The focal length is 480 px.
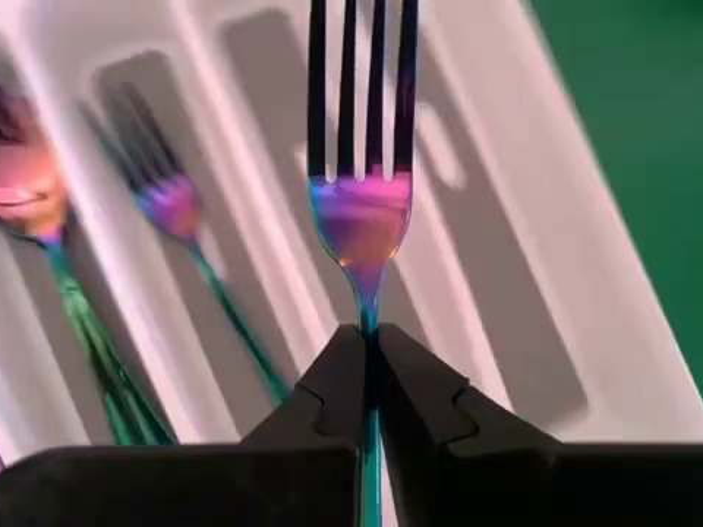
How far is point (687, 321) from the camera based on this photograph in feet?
0.809

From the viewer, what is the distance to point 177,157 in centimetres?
20.8

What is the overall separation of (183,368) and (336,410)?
0.146 m

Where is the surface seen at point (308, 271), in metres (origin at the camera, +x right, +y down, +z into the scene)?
(-0.020, 0.004, 0.215)

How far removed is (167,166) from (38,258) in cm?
7.0

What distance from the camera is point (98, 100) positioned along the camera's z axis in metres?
0.196

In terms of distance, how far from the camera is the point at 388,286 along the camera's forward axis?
0.731ft

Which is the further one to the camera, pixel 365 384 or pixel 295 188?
pixel 295 188

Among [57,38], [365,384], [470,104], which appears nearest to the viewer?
[365,384]

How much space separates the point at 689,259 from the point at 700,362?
0.170 feet

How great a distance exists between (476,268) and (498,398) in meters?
0.062

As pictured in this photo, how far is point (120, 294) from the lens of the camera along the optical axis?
0.636 feet

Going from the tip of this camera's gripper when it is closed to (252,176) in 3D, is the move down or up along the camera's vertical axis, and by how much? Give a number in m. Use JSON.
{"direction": "up", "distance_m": 0.060}

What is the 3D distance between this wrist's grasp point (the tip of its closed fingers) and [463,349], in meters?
0.126

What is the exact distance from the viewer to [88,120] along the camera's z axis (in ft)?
0.613

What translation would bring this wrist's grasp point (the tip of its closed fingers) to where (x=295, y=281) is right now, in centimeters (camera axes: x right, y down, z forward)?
(-2.9, -1.2, 10.3)

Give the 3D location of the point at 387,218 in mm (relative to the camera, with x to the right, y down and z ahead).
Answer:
(8, -10, 111)

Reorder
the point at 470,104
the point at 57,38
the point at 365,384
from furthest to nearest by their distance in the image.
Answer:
the point at 470,104
the point at 57,38
the point at 365,384

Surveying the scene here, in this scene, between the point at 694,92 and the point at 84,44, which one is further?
the point at 694,92

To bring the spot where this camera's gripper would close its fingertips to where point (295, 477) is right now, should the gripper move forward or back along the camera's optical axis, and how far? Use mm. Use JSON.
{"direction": "back", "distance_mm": 75}

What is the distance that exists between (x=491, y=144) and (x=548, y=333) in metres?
0.094

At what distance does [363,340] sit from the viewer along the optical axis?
95mm

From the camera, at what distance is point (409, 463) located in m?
0.073

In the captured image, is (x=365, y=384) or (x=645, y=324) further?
(x=645, y=324)

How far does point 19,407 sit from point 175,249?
0.284 ft

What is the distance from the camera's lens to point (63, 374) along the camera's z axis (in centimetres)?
19.6

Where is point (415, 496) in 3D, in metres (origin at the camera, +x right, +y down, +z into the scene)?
(0.009, 0.035, 0.070)
